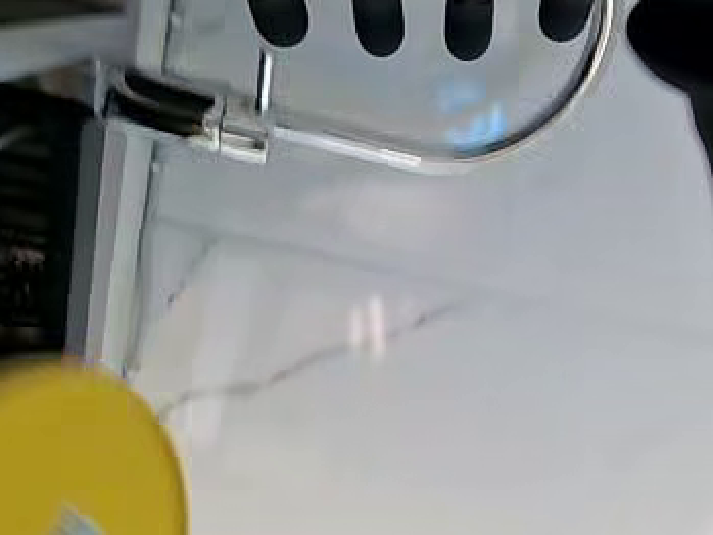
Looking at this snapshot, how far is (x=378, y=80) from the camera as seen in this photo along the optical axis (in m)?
0.557

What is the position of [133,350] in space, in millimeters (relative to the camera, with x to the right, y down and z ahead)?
(-205, 78, 662)

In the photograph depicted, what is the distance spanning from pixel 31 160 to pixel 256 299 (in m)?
0.260

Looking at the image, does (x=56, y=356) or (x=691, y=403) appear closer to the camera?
(x=56, y=356)

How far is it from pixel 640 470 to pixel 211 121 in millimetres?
601

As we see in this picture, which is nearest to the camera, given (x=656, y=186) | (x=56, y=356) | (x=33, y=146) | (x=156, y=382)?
(x=33, y=146)

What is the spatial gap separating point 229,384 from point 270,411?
0.050m

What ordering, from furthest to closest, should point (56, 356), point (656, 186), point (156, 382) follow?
point (156, 382) > point (656, 186) > point (56, 356)

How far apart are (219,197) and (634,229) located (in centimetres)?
39.8

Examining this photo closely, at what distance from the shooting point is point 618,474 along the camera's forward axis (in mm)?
712

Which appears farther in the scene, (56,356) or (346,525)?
(346,525)

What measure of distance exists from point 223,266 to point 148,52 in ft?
0.738

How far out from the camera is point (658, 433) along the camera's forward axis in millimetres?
691

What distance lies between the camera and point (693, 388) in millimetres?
669

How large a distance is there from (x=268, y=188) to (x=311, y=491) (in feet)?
1.109

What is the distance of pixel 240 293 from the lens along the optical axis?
0.638 metres

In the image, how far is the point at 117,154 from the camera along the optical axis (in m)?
0.486

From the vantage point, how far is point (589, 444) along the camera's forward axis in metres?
0.697

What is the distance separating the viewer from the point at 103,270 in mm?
515

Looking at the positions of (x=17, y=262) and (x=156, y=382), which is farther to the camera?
(x=156, y=382)

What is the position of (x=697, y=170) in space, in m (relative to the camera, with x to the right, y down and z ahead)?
(0.335, -0.095, 0.580)

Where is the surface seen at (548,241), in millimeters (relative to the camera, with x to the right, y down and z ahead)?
(191, -24, 612)

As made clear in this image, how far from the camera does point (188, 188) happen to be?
1.971 ft
